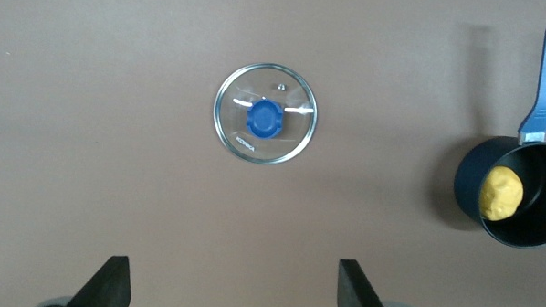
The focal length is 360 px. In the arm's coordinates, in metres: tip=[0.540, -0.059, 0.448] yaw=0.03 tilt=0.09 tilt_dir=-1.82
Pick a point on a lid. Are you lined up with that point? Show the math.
Lid: at (265, 114)
Spot straight below the gripper: (257, 136)
Gap right in the picture ≈ 0.014 m
Gap up in the picture ≈ 0.043 m
Picture right, in the arm's axes = (cos(yaw), sin(yaw)) = (cos(0.03), sin(0.03)) = (1.000, 0.030)
Picture up, in the arm's axes = (-sin(yaw), cos(yaw)) = (-0.030, 1.000)
Move = gap right × picture right + gap up × picture up = 0.014 × (1.000, 0.030) + 0.043 × (-0.030, 1.000) = (0.013, 0.043) m
Goal = tip + move = (0.540, -0.059) + (0.013, 0.043) = (0.553, -0.016) m
Length of the move = √(0.013² + 0.043²) = 0.045 m
Lined up (within 0.02 m)? 0.045 ≥ 0.02, so no
